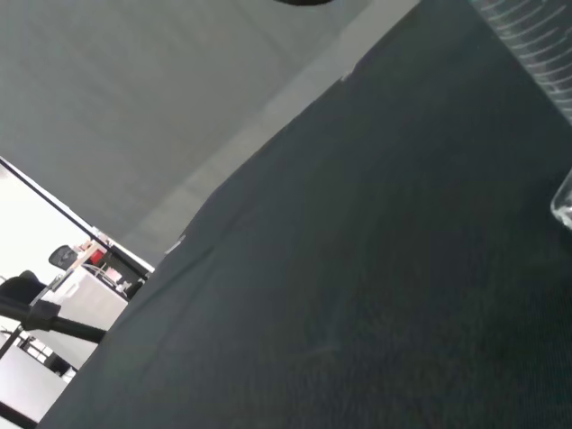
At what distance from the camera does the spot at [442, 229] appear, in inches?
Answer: 8.7
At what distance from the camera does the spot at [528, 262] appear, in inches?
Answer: 6.6
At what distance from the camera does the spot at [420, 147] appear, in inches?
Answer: 12.3
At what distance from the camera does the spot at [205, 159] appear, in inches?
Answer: 86.1
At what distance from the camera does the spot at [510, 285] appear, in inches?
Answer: 6.5
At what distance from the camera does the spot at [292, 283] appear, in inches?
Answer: 12.3
